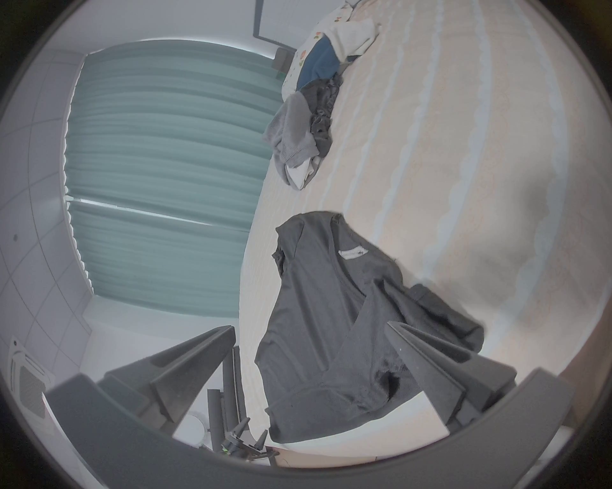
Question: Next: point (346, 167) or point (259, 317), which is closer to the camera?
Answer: Point (346, 167)

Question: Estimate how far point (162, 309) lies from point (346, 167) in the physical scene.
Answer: About 10 ft

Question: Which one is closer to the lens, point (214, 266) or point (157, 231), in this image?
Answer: Point (157, 231)

